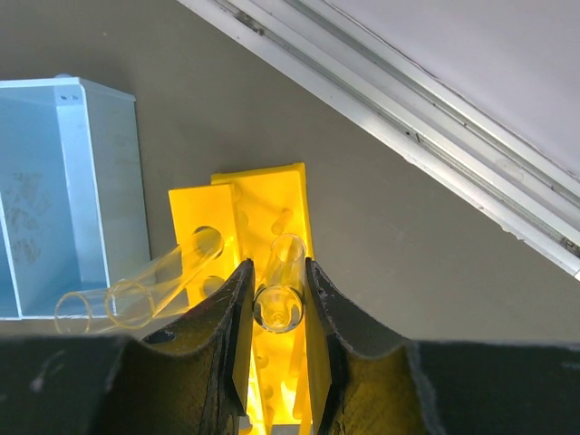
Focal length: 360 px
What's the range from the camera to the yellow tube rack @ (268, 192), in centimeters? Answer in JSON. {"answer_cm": 28.5}
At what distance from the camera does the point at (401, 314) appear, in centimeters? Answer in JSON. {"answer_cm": 30.8}
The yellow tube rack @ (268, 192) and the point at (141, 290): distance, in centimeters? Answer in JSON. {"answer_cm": 16.9}
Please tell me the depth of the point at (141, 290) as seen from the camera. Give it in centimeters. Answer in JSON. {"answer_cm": 12.7}
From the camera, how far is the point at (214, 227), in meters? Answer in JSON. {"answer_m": 0.216}
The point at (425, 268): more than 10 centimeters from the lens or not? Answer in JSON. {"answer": true}
